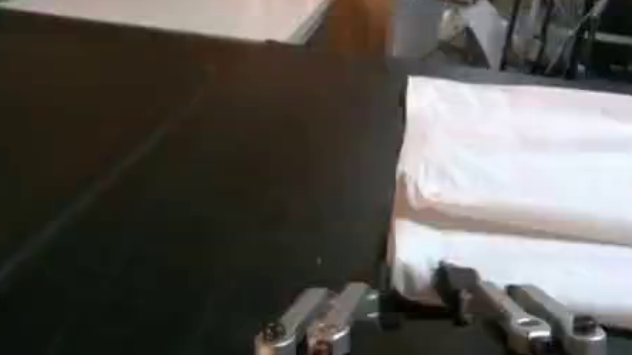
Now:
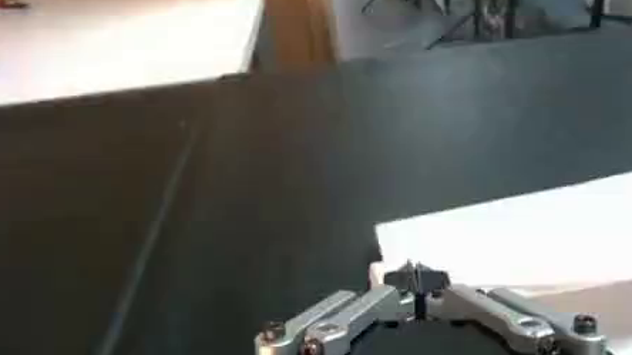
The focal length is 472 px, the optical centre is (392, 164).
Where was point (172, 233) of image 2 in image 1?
[161, 153]
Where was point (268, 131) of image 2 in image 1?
[297, 94]
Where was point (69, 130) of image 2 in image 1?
[97, 46]
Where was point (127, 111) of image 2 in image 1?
[161, 45]
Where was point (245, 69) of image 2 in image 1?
[292, 44]
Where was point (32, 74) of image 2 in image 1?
out of view
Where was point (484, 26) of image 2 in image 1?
hidden
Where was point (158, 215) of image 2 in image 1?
[153, 134]
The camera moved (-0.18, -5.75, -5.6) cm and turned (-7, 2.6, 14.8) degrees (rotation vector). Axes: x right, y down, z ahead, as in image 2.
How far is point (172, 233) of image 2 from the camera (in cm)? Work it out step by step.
Same point in image 1: (161, 153)
Lens distortion: small
Without the rotation = (161, 153) rotated by (7, -2.6, -14.8) degrees = (131, 159)
Shift in y = 159 - 233 = -74 px
Pixels from centre = 159 - 164 = -5 px
Depth = (focal length * move down - pixels from centre * move ahead) / shift = (472 * (-5.75) - (-5) * (-5.6)) / (-74) = (-2714 - 28) / (-74) = -2742 / (-74) = 37.1 cm
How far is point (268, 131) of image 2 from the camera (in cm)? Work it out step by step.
Same point in image 1: (297, 94)
Lens distortion: small
Without the rotation = (297, 94) rotated by (7, -2.6, -14.8) degrees = (249, 64)
Shift in y = 64 - 131 = -67 px
Pixels from centre = 64 - 164 = -100 px
Depth = (focal length * move down - pixels from centre * move ahead) / shift = (472 * (-5.75) - (-100) * (-5.6)) / (-67) = (-2714 - 560) / (-67) = -3274 / (-67) = 48.9 cm
